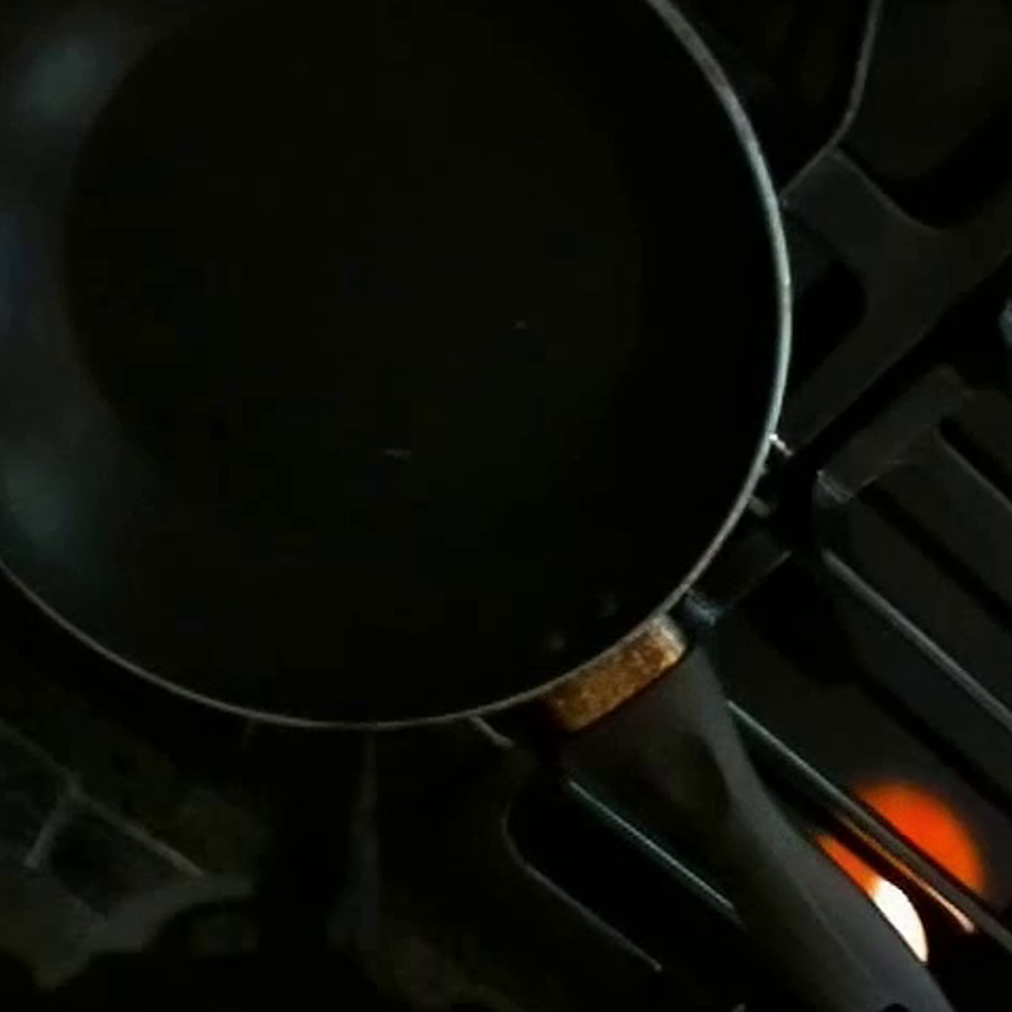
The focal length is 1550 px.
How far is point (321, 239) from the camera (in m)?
0.408
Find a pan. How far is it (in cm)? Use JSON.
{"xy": [334, 254], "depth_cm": 40.9}
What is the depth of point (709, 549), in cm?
38.2
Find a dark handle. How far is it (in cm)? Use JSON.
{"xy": [660, 760], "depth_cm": 44.1}
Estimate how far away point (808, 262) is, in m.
0.399
